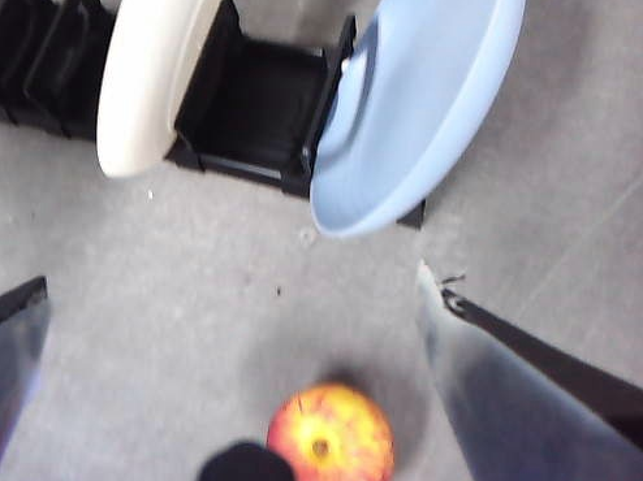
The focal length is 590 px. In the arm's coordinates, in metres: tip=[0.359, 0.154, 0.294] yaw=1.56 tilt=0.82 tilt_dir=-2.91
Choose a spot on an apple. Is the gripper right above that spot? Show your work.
Apple: pixel (329, 432)
Spot straight below the gripper: (330, 380)
Offset right in the image ≈ -0.001 m
Offset up in the image ≈ -0.027 m
Image right, in the arm's axes = (cos(yaw), sin(yaw)) = (cos(1.56), sin(1.56)) = (0.011, 1.000)
Image up, in the arm's axes = (-sin(yaw), cos(yaw)) = (-1.000, 0.011)
Move = offset right × image right + offset up × image up = -0.001 × (0.011, 1.000) + (-0.027) × (-1.000, 0.011) = (0.027, -0.001) m
New position = tip + move = (0.359, 0.154) + (0.027, -0.001) = (0.386, 0.153) m
Distance to move = √(0.027² + (-0.001)²) = 0.027 m
Lined up (within 0.02 m)? 0.027 ≥ 0.02, so no
